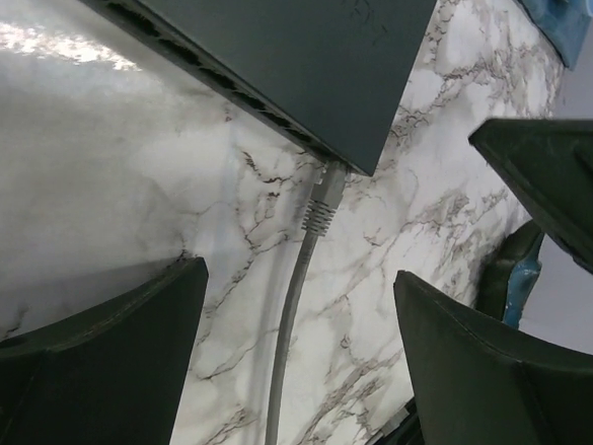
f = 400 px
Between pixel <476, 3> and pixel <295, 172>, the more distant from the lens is pixel <476, 3>.
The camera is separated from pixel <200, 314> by sixteen centimetres.
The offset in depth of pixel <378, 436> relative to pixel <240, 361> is seventeen centimetres.
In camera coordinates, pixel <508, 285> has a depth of forty-five centimetres.
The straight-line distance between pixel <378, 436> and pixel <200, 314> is twenty-eight centimetres.
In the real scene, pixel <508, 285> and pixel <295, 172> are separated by thirty-eight centimetres, point to point.
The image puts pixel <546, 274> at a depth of sixty-three centimetres.
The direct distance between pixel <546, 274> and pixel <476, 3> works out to fifty-one centimetres.
